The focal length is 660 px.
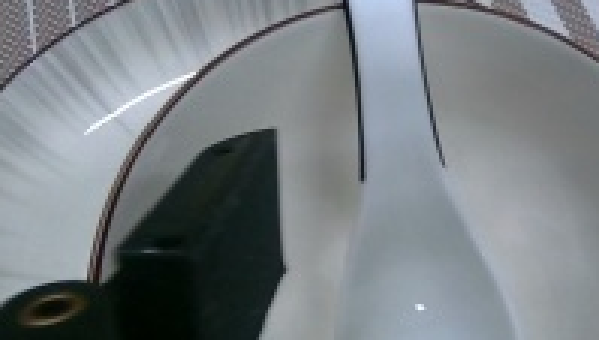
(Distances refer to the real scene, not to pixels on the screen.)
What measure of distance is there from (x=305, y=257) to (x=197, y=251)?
0.094 m

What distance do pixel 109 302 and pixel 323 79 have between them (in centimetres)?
8.1

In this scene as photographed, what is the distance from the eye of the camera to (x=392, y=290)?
14.7cm

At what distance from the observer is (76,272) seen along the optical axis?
0.181 meters

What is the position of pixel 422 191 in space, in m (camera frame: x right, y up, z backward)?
(0.027, -0.005, -0.142)

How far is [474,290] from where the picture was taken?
14.4cm

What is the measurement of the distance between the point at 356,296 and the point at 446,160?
0.038 meters

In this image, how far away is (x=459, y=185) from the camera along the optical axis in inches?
6.09

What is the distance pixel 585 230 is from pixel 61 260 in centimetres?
13.2

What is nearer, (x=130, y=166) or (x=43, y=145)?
(x=130, y=166)

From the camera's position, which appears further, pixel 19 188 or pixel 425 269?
pixel 19 188

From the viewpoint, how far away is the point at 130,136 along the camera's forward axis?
0.196 m

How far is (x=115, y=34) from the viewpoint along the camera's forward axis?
0.189 metres

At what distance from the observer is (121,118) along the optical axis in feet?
0.638

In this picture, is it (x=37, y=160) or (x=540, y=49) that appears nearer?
(x=540, y=49)

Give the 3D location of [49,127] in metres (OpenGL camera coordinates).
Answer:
(-0.065, 0.011, -0.186)

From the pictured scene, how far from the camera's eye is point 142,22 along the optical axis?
190 millimetres

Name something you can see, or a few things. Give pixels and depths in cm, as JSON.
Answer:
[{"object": "ribbed plate", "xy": [10, 191], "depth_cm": 18.0}, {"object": "white bowl", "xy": [570, 127], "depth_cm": 13.5}, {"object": "white ceramic spoon", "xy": [410, 251], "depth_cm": 14.5}]
